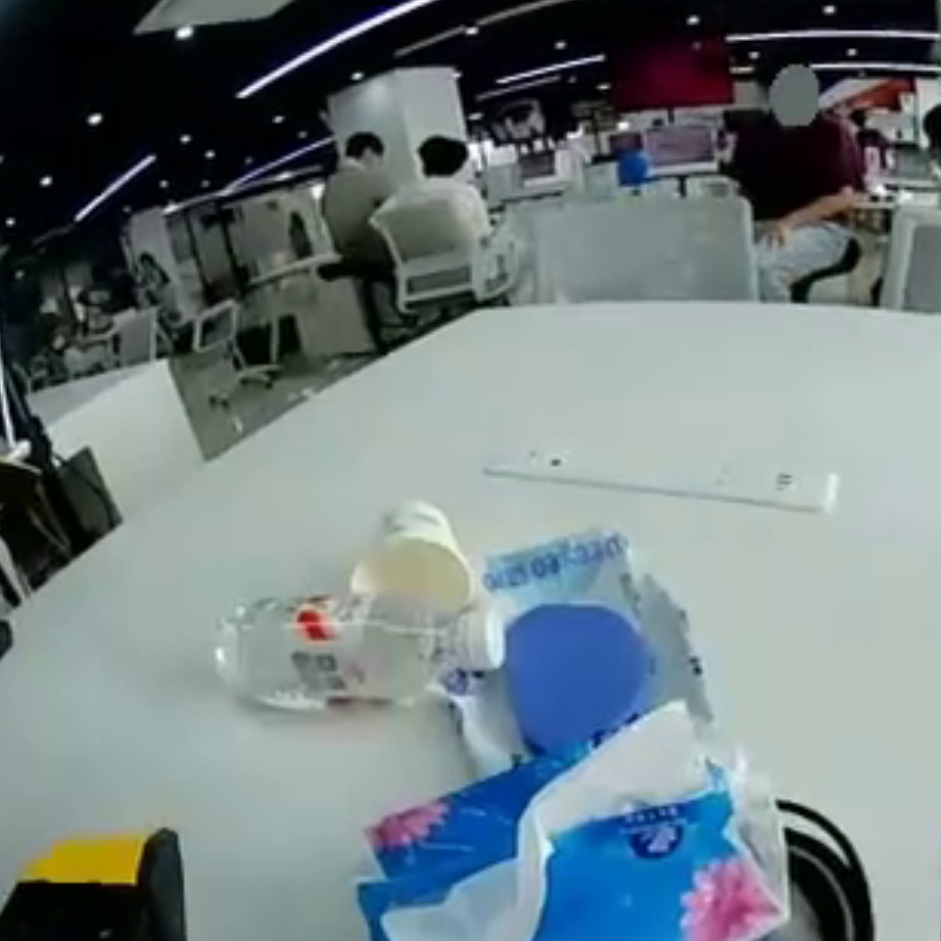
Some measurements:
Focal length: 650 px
In the real world, how wide is the bottle at pixel x=304, y=648, in cm? Return JSON.
Answer:
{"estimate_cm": 6.0}
Please tell me the depth of the bottle at pixel x=304, y=648 as seen from the camera. [cm] Return JSON.
Answer:
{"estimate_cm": 36.3}
